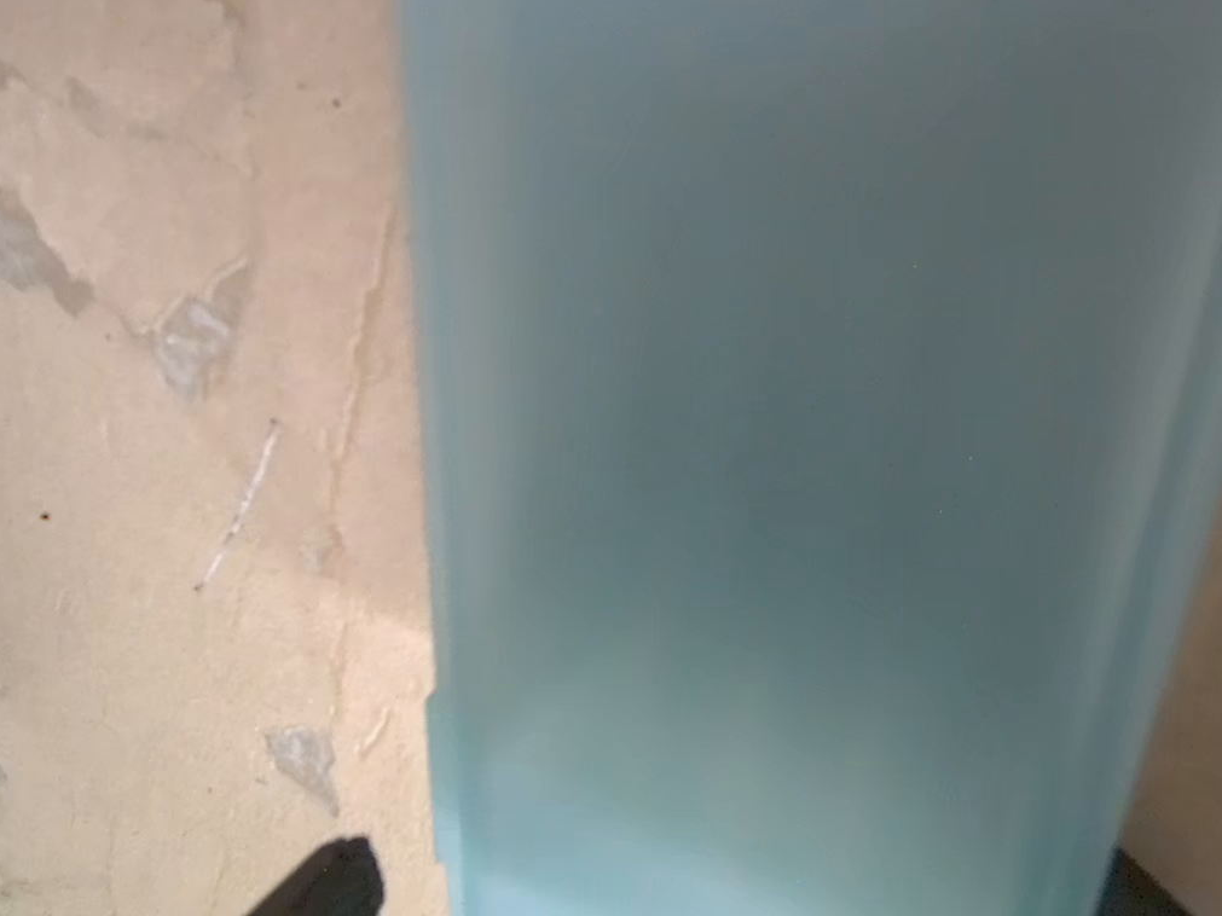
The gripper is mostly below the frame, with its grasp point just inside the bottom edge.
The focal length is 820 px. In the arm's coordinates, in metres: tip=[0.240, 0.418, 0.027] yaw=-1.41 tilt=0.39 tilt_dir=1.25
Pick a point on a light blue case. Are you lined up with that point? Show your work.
Light blue case: at (869, 6)
Where the gripper would land: (756, 815)
Gap right in the picture ≈ 0.010 m
Gap up in the picture ≈ 0.089 m
Picture right, in the arm's axes = (cos(yaw), sin(yaw)) = (cos(-1.41), sin(-1.41)) = (0.160, -0.987)
Picture up, in the arm's axes = (-sin(yaw), cos(yaw)) = (0.987, 0.160)
Move = gap right × picture right + gap up × picture up = 0.010 × (0.160, -0.987) + 0.089 × (0.987, 0.160) = (0.089, 0.004) m
Goal = tip + move = (0.240, 0.418) + (0.089, 0.004) = (0.329, 0.422) m
Distance to move = √(0.089² + 0.004²) = 0.089 m
Lined up (within 0.02 m)? 0.089 ≥ 0.02, so no
